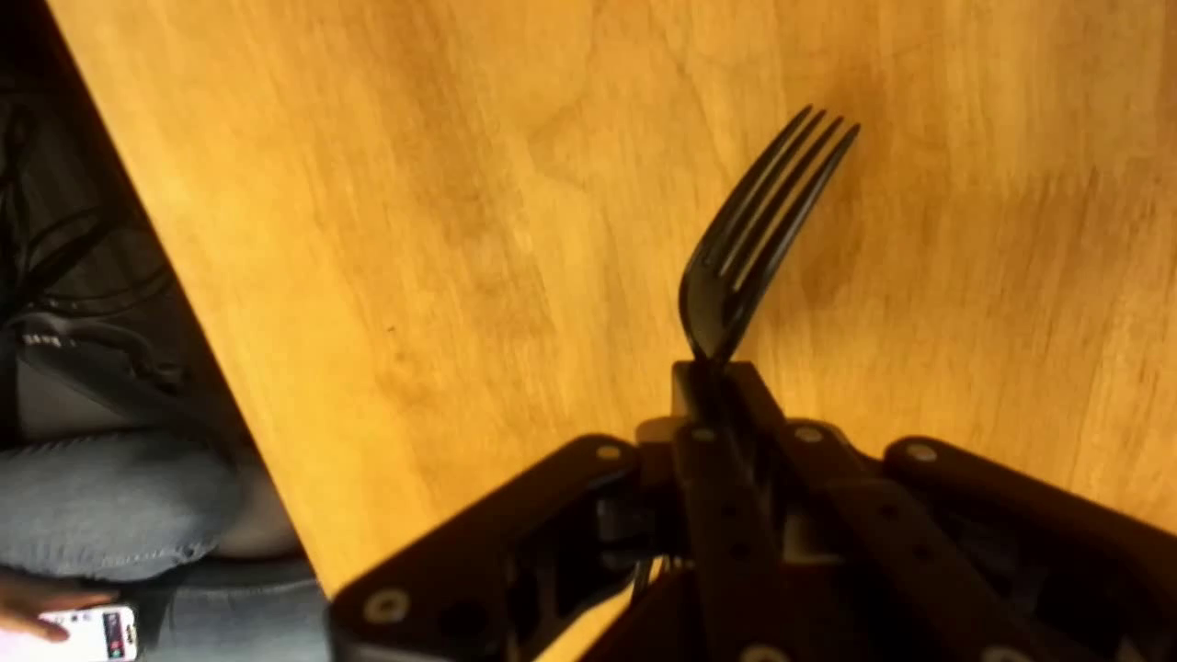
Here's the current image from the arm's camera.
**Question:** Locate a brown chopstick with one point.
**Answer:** I can't answer that: there isn't a brown chopstick in the photo.

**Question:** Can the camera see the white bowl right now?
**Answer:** no

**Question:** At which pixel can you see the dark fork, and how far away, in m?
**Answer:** (709, 308), 0.163 m

